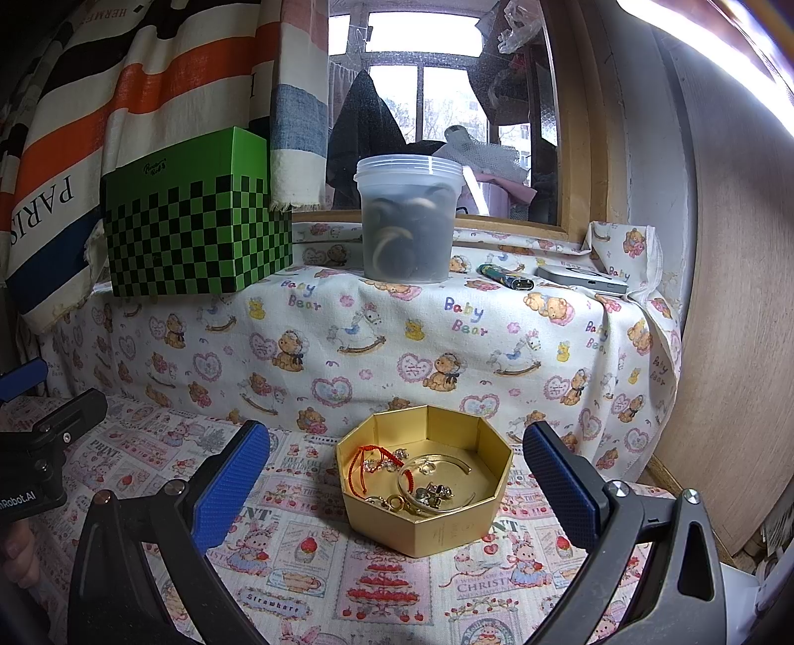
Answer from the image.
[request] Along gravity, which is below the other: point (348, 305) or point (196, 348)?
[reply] point (196, 348)
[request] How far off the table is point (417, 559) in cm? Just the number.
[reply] 0.0
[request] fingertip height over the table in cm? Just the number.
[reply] 10.3
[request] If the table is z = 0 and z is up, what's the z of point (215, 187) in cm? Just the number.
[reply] 21.9
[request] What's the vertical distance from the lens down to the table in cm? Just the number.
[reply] 17.9
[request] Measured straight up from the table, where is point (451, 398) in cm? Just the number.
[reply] 4.7
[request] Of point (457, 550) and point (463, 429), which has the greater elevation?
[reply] point (463, 429)
